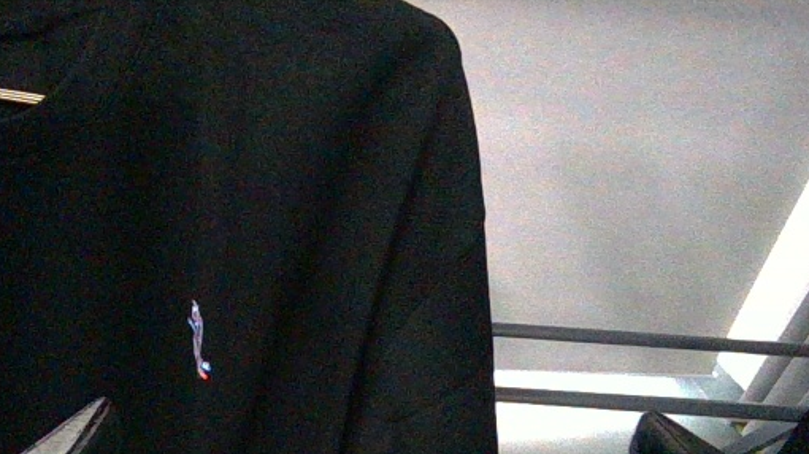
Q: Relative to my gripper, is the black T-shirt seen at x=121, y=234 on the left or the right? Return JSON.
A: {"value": "left"}
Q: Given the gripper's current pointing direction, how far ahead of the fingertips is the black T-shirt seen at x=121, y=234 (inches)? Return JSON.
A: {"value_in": 6.8}
